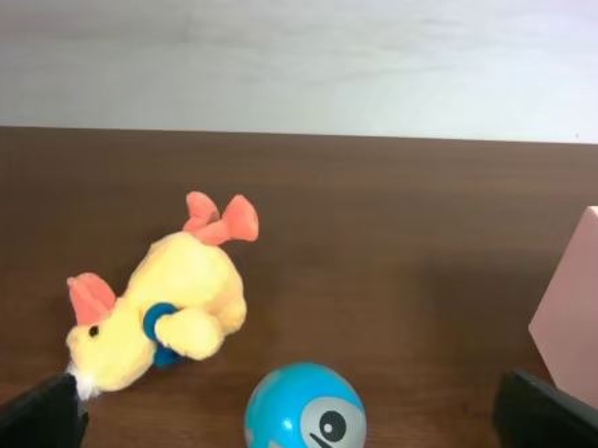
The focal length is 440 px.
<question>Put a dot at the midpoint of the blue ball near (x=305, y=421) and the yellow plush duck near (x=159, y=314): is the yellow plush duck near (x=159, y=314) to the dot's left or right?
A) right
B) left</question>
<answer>B)</answer>
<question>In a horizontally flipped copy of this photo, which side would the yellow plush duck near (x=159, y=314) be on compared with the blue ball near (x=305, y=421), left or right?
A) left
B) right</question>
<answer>B)</answer>
